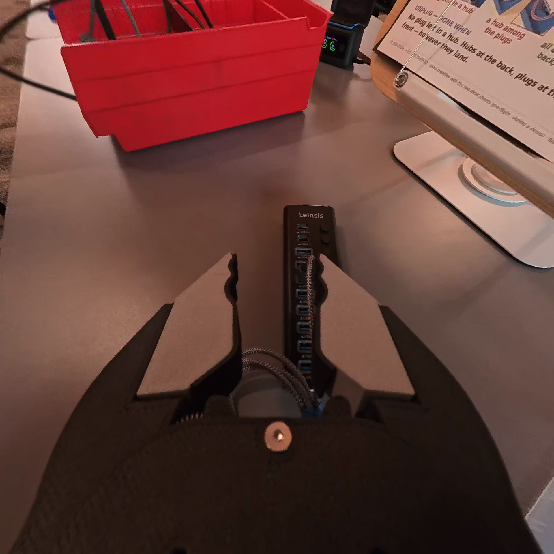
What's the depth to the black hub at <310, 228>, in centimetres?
21.6 cm
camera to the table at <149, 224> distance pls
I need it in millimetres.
239 mm
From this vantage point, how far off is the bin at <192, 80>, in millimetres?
253 mm
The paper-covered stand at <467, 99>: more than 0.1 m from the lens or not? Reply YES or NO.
YES
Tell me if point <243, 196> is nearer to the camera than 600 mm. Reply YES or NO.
YES
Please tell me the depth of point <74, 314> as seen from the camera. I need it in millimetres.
191 mm
